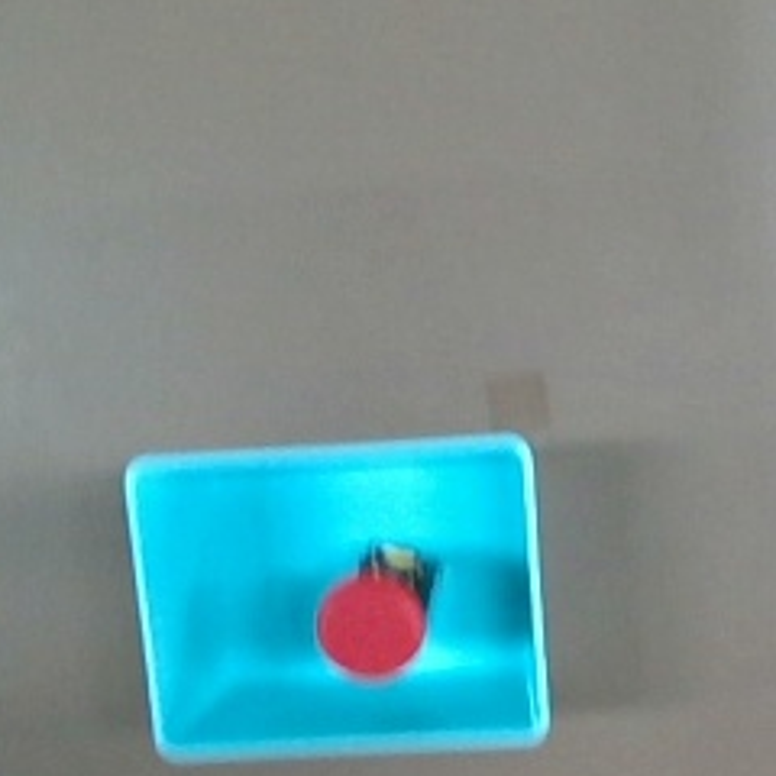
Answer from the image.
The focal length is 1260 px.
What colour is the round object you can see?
The round object is red.
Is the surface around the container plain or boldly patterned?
Mostly plain
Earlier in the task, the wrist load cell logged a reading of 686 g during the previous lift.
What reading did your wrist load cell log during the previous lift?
The wrist load cell logged 686 g during the previous lift.
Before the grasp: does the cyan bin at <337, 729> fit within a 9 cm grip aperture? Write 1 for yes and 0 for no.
0
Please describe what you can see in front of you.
I see a bright blue, open-topped rectangular container on a plain grey-brown surface. Inside it are a round red object and, partly hidden behind that, a small dark item with a yellowish patch. A faint brownish square is on the surface just beyond the container.
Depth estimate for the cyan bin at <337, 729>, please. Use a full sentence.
In this image, the depth of the cyan bin at <337, 729> is roughly 46.9 cm.
